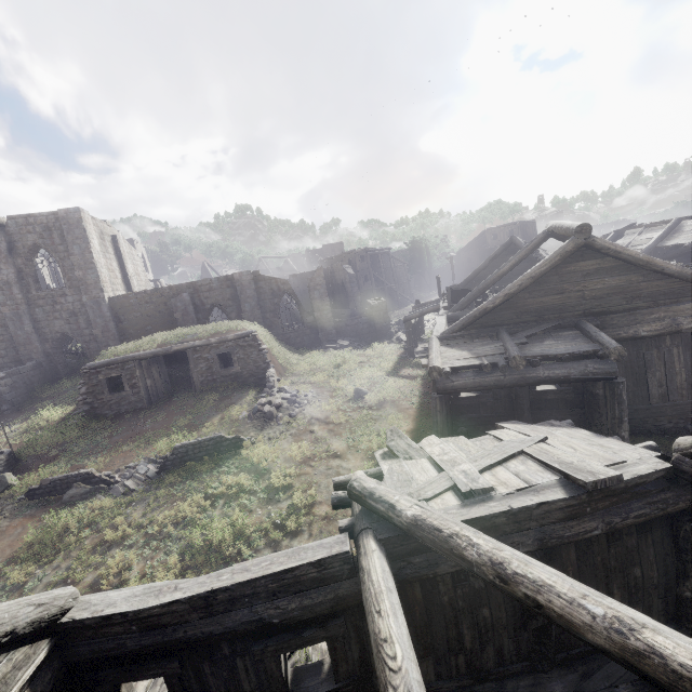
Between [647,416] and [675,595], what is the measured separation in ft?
22.5

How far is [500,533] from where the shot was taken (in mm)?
4852

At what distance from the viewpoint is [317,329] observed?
91.4 ft

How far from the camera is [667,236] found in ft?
77.0

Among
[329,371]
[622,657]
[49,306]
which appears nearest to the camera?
[622,657]

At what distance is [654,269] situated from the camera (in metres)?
9.88

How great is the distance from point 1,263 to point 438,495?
98.1 feet

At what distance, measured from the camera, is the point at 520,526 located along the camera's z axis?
15.9 feet

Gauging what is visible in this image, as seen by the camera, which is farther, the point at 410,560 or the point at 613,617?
the point at 410,560

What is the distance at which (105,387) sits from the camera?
17422 millimetres

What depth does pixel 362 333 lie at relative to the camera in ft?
94.3

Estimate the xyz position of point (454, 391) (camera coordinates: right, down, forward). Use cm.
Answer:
(316, 133, 1005)

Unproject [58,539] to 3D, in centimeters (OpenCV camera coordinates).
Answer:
(-889, 597, 1071)

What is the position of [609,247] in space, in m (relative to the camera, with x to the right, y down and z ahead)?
(7.54, -2.83, 9.91)

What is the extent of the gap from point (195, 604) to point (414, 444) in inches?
187

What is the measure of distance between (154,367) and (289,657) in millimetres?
15497

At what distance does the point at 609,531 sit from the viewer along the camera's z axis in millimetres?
4926

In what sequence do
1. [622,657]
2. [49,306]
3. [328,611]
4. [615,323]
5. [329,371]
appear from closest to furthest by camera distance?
1. [622,657]
2. [328,611]
3. [615,323]
4. [329,371]
5. [49,306]

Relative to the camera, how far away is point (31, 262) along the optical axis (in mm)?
23016

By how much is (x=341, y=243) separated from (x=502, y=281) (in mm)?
45991

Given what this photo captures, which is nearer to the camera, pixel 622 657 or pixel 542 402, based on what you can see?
pixel 622 657

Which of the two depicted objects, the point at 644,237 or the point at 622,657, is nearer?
the point at 622,657

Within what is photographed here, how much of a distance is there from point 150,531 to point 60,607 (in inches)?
259
